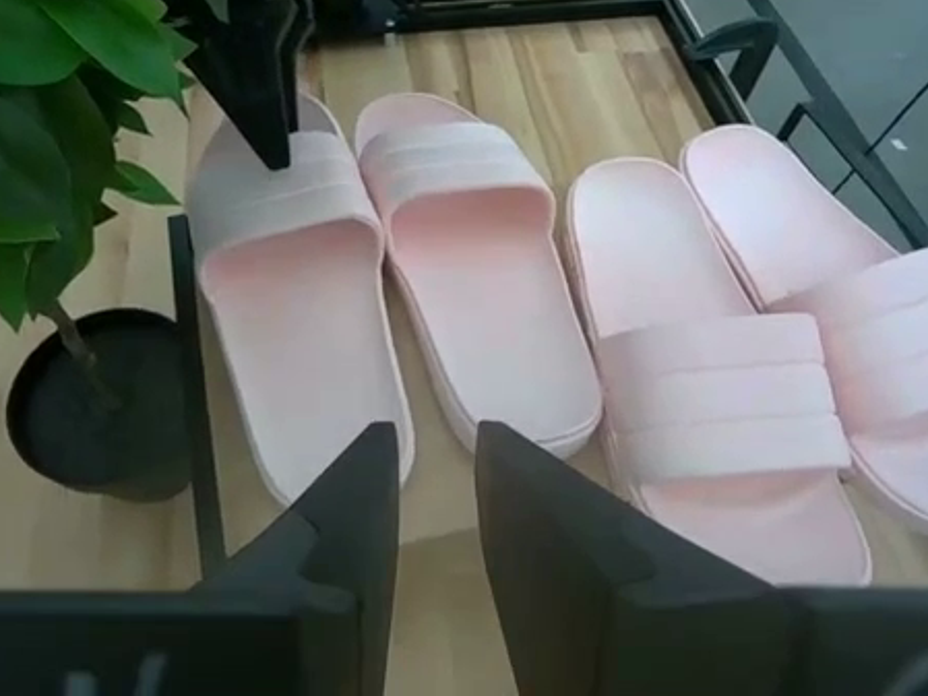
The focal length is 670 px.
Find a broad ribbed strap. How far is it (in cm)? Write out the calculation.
Position in the image: (916, 348)
Endpoints: (871, 267), (924, 412)
Span in pixels = sqrt((924 - 871)^2 + (412 - 267)^2) = 154 px
Actual span ≈ 7.1 cm
Depth = focal length * actual span / span in pixels = 670 * 7.1 / 154 = 30.9 cm
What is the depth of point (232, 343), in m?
0.333
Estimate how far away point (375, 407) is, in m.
0.317
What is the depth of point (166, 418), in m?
0.413
